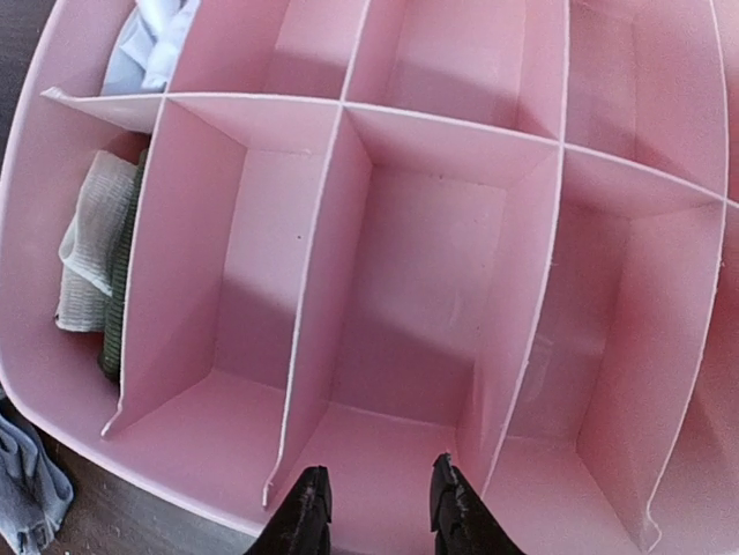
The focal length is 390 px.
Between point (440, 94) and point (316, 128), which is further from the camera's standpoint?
point (440, 94)

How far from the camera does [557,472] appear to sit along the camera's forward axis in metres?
0.139

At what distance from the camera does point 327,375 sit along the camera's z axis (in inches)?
5.97

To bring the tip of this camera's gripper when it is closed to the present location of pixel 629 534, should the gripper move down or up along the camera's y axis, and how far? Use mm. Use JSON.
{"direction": "down", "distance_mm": 39}

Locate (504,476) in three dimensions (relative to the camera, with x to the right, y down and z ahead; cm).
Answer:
(5.0, 7.9, 13.4)

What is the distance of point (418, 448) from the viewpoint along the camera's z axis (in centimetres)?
14.5

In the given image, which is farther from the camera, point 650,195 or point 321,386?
point 321,386

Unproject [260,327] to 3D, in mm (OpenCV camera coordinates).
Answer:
(-51, 24, 169)

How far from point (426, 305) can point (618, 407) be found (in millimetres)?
93

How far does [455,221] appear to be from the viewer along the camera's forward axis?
0.521ft

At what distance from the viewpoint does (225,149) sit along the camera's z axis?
150mm

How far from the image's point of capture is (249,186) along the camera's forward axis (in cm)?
16.8

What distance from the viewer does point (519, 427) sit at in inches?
6.27

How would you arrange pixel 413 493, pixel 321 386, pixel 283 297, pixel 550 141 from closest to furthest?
pixel 550 141
pixel 413 493
pixel 321 386
pixel 283 297

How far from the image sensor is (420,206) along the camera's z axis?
0.160 metres

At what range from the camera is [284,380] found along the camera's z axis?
16.8 centimetres

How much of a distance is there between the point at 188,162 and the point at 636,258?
183mm

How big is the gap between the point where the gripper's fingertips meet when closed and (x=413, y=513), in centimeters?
2.8

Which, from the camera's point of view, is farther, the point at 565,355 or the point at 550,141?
the point at 565,355

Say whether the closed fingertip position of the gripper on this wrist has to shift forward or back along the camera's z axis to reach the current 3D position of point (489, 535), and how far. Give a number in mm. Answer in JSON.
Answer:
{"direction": "back", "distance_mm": 33}

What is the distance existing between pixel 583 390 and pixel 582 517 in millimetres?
61

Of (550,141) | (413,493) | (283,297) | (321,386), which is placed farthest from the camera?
(283,297)

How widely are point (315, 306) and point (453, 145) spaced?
0.215 ft

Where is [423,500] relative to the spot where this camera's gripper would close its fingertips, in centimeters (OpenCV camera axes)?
(1.4, 2.0, 2.3)

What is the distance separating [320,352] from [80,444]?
9.1 cm

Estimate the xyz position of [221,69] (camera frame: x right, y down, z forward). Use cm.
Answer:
(-6.0, -8.0, 13.1)

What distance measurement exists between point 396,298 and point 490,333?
42 millimetres
